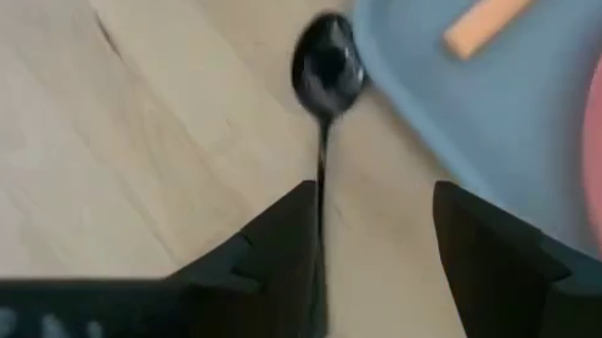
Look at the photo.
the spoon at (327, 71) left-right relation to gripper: left
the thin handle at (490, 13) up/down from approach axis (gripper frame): up 4 centimeters
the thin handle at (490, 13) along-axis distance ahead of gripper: 14 centimeters
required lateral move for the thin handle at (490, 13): right
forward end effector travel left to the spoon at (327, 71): 13 centimeters
